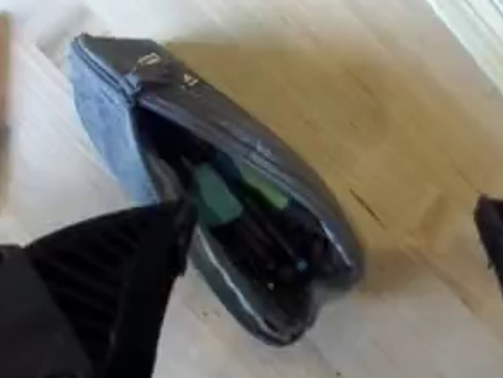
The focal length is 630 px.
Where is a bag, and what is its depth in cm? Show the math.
Position in the image: (186, 147)
Endpoints: (97, 39), (322, 300)
Apparent size = sqrt((322 - 97)**2 + (300 - 39)**2) = 345 px
True size ~ 22.4 cm
Depth = focal length * true size / apparent size = 630 * 22.4 / 345 = 40.9 cm
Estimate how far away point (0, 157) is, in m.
0.456
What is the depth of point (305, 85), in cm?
46.2
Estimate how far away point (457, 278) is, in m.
0.441
